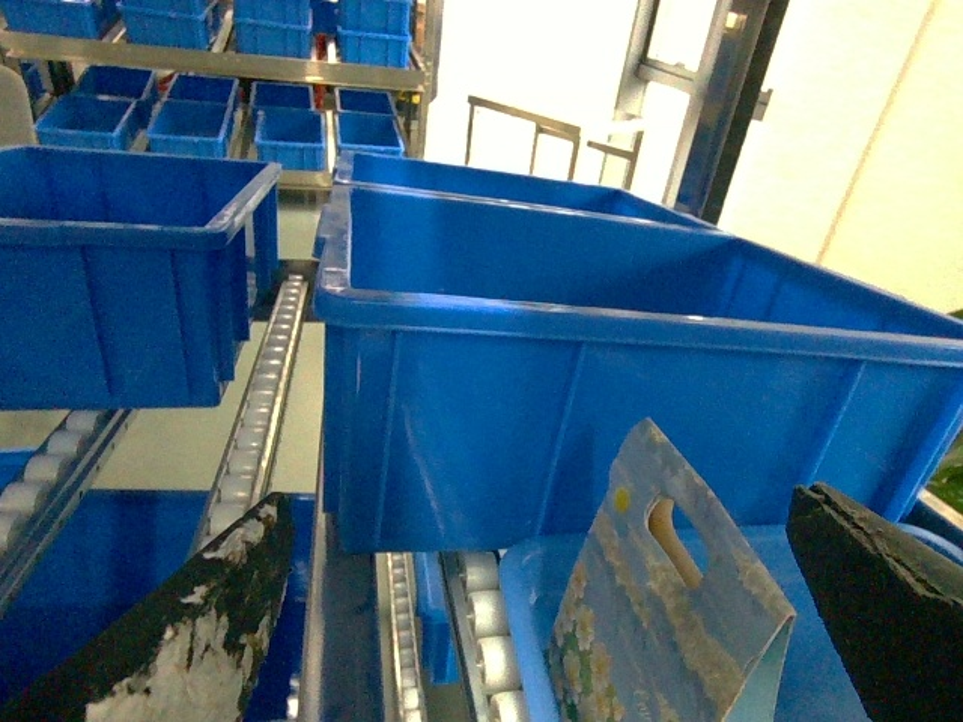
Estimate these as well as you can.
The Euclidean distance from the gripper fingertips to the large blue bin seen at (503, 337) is 21.3 cm.
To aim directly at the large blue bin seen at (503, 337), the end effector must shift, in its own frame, down.
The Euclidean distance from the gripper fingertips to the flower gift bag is 16.7 cm.
